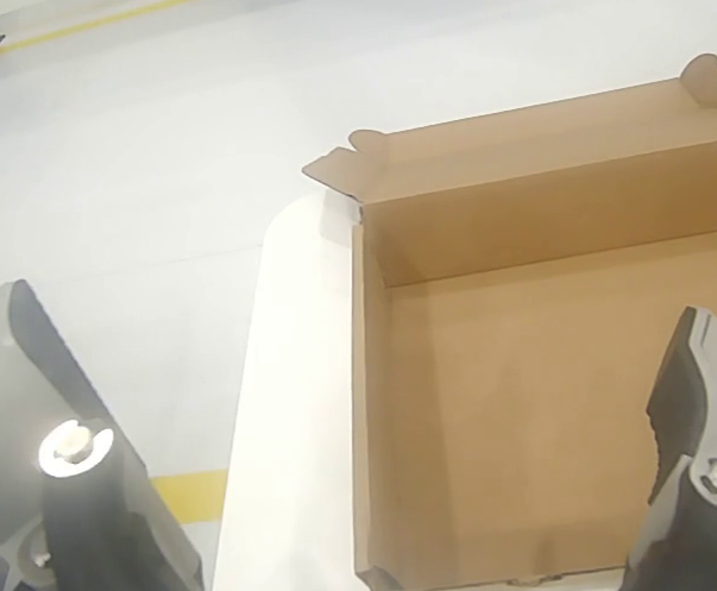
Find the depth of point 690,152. 34 centimetres
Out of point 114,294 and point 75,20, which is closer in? point 114,294
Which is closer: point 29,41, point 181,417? point 181,417
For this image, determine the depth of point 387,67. 203 centimetres
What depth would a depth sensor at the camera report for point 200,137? 206 centimetres
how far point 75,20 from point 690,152 356 centimetres
